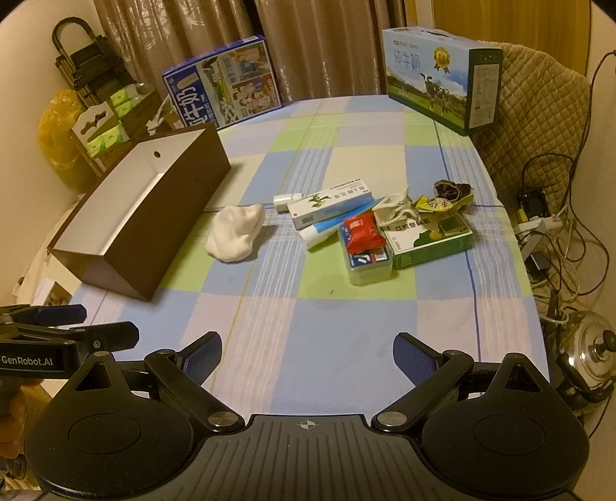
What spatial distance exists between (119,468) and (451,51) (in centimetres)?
64.2

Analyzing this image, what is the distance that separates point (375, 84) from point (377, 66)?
0.12 meters

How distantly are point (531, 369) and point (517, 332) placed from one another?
27.0 centimetres

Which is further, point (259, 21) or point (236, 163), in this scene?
point (259, 21)

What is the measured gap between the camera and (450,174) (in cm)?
43.9

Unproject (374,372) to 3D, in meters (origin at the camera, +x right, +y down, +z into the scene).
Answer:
(0.070, 0.110, 0.281)

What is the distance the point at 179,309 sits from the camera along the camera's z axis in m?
0.38

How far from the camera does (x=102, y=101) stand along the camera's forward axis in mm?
1293

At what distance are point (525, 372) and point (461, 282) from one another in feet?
0.94

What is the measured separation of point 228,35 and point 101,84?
37.03 inches

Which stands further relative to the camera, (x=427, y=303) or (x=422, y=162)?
(x=422, y=162)

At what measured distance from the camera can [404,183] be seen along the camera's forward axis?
0.45m

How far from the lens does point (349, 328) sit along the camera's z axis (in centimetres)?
31.8

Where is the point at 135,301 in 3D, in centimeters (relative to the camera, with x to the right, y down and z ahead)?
(-27.5, 5.7, 40.6)

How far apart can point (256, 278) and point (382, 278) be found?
0.547 feet

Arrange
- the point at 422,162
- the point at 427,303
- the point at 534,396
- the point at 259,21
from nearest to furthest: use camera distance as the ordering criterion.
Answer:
the point at 534,396
the point at 427,303
the point at 422,162
the point at 259,21

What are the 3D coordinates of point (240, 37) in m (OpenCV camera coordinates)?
(-0.360, -1.251, 1.188)

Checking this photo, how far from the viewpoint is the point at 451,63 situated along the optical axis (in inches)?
15.72

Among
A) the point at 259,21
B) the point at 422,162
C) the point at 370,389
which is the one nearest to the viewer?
the point at 370,389

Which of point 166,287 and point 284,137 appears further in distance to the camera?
point 284,137

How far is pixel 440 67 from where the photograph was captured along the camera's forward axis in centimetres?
43.3

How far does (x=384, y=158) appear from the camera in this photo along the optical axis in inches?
19.49

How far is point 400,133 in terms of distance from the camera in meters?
0.54
